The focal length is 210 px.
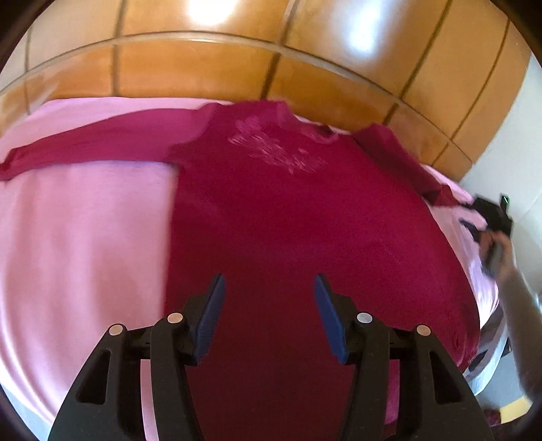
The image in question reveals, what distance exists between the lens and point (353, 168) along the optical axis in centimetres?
30.6

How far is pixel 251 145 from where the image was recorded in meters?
0.256

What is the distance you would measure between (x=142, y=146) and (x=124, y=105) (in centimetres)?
22.8

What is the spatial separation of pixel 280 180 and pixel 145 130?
0.657 ft

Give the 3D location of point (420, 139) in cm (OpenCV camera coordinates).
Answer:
(52.8, -30.7, 55.9)

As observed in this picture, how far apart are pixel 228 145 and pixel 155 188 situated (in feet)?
0.353

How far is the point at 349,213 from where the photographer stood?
23.2 cm

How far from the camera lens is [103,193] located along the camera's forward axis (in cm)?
15.8

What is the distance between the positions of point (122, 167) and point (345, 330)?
252 millimetres

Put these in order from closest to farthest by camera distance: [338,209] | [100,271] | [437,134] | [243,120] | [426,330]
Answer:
[426,330] < [100,271] < [338,209] < [243,120] < [437,134]

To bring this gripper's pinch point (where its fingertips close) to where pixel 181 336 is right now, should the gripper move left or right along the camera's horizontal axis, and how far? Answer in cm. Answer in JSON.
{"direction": "left", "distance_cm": 3.4}

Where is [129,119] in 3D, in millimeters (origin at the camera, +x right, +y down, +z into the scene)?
(-219, -163, 233)

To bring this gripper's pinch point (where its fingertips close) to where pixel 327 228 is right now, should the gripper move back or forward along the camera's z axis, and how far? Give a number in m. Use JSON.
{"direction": "forward", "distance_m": 0.078}

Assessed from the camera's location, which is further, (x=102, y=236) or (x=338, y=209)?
(x=338, y=209)

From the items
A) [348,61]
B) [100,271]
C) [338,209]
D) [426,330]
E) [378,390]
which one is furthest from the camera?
[348,61]

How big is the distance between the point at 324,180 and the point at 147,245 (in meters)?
0.212

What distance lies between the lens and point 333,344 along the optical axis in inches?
2.94

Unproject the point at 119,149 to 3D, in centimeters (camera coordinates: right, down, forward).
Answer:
(-19.0, -9.6, 19.5)

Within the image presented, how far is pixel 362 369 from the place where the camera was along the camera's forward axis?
4.9cm

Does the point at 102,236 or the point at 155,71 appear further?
the point at 155,71

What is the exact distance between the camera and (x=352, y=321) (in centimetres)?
7.5

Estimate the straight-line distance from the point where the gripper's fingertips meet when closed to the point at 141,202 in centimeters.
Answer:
14.2

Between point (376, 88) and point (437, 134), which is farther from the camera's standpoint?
point (437, 134)

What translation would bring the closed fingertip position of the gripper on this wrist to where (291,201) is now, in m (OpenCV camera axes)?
(0.020, -0.060, 0.081)

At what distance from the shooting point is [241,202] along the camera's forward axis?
0.195 m

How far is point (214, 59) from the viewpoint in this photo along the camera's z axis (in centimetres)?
35.2

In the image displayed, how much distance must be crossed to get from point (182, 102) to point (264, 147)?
0.845 feet
